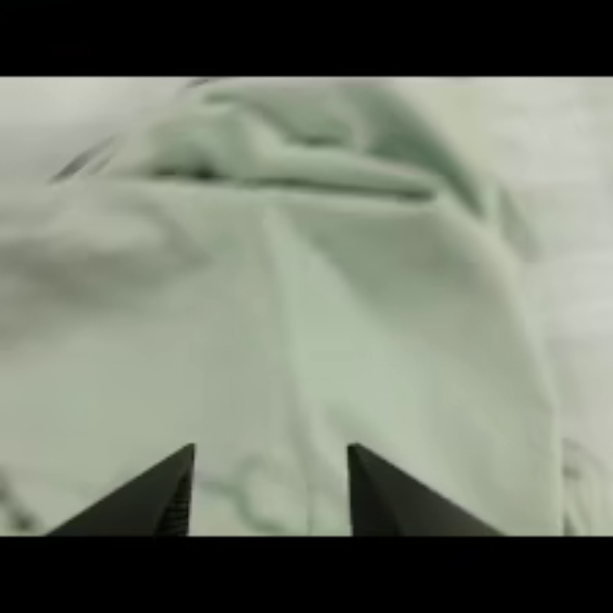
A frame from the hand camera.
> What is the distance between the camera and the surface at (488, 146) (cm)? A rough figure will do. Just the number.
34
> Let me check the distance from the surface at (488, 146) to the surface at (192, 121). Answer in cm. A rough figure will do. Just the number.
16
> Tell me the distance from the viewpoint to the surface at (192, 121). Answer in cm. A rough figure will do. Just the number.
30
